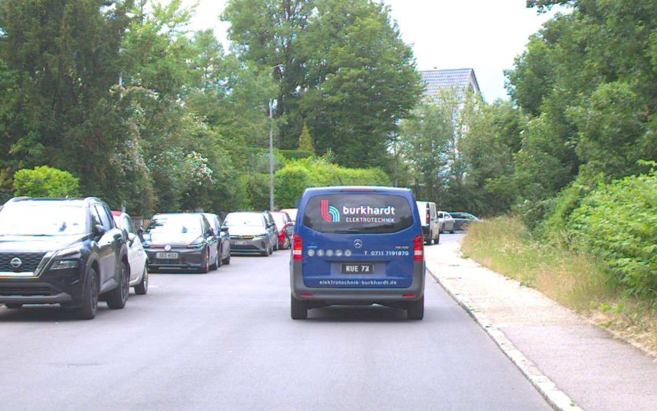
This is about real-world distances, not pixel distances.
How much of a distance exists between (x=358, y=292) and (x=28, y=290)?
176 inches

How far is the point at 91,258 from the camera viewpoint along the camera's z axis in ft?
86.6

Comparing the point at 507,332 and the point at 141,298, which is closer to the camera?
the point at 507,332

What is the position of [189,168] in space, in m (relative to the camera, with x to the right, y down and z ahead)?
(-4.84, -1.28, 66.80)

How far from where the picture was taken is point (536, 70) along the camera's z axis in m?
70.6

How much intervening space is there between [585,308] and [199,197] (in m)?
48.8

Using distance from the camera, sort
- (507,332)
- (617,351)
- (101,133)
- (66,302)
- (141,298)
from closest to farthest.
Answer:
1. (617,351)
2. (507,332)
3. (66,302)
4. (141,298)
5. (101,133)

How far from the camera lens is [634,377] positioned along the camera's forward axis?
56.3 feet

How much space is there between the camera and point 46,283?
26.1m

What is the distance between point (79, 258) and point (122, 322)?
41.7 inches

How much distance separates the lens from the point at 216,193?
76.4 meters

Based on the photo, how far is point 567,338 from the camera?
72.8 feet

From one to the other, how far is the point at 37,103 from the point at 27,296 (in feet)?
78.2

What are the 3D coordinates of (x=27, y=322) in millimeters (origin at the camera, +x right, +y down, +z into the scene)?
(-4105, 1577, 26087)

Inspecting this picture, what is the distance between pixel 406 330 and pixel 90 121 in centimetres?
2646

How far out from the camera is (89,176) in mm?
47417

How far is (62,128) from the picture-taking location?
49458 mm

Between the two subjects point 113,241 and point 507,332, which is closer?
point 507,332

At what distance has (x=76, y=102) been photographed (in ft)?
164

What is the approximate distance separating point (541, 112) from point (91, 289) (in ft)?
153

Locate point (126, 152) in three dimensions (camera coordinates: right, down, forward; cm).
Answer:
(-519, -136, 4923)

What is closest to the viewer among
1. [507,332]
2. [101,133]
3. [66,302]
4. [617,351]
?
[617,351]

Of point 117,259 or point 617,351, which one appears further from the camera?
point 117,259
